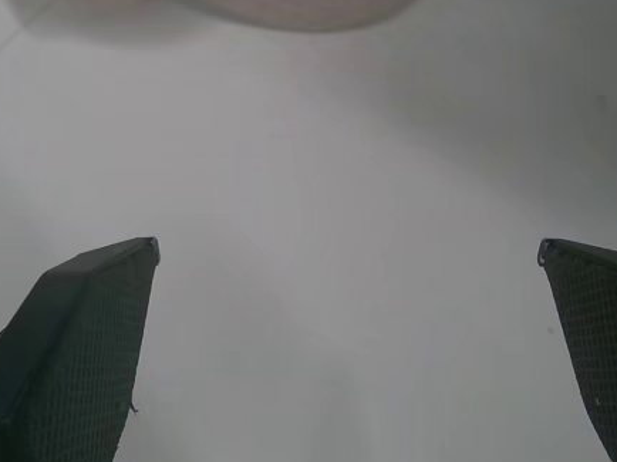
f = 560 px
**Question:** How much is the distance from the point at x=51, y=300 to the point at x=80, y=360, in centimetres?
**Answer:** 0.8

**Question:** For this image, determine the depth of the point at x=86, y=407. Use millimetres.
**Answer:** 71

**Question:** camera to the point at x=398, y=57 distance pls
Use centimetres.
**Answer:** 23.7

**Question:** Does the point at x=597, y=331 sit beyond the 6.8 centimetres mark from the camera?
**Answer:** Yes

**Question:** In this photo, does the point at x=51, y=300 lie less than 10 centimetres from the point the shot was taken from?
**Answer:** Yes

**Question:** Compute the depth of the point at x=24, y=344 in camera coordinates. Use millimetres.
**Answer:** 63

